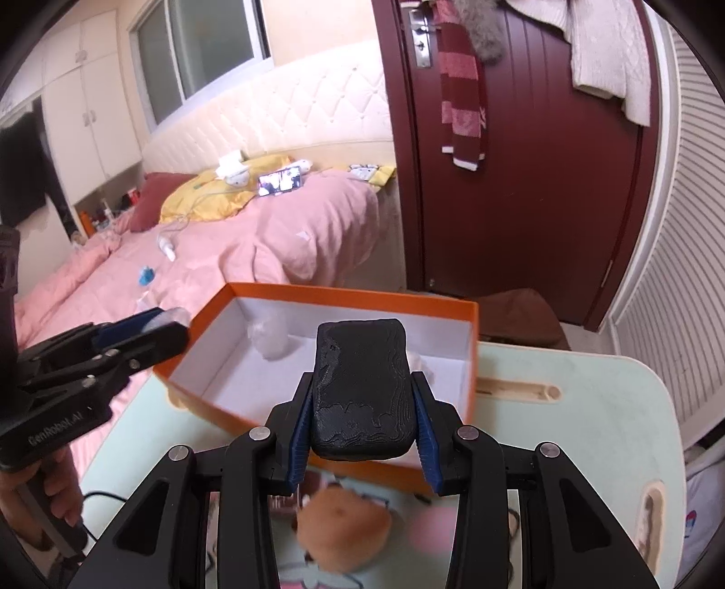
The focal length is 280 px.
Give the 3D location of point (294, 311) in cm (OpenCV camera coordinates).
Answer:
(-6.4, 0.3, 25.8)

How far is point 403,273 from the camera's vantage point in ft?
3.498

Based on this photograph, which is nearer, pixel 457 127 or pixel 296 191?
pixel 457 127

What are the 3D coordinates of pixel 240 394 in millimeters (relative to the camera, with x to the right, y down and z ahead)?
(-115, 82, 238)

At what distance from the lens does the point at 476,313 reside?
0.603 ft

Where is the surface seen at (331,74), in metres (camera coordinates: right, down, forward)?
(-0.096, -0.720, 0.636)

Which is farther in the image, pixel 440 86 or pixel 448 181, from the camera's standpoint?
pixel 448 181

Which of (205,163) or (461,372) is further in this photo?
(205,163)

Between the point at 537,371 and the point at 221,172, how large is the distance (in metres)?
1.119

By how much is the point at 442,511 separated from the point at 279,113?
111.9 centimetres

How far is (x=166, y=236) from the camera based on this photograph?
77.2 centimetres

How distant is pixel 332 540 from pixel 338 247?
0.569 meters

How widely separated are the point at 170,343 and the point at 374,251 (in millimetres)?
759

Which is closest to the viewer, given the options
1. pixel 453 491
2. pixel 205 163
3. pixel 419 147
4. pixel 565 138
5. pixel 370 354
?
pixel 453 491

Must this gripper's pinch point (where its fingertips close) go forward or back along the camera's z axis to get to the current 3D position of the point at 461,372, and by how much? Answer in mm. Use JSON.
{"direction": "forward", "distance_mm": 93}

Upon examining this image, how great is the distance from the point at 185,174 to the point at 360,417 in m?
1.469

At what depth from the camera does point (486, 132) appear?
58.7 centimetres

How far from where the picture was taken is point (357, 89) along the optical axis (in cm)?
65.0

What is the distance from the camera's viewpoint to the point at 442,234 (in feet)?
2.893

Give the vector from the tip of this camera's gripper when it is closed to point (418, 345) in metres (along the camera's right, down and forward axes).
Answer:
(0.047, -0.004, 0.105)

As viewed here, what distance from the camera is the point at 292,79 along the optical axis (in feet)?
2.251

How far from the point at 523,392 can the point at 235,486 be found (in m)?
0.223

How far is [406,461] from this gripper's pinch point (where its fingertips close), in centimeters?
9.1

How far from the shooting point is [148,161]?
1.297m

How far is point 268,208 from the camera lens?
710 mm

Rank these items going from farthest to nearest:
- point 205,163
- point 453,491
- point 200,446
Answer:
point 205,163, point 200,446, point 453,491

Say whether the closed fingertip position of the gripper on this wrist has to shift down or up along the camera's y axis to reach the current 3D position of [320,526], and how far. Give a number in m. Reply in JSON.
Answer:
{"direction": "down", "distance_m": 0.087}
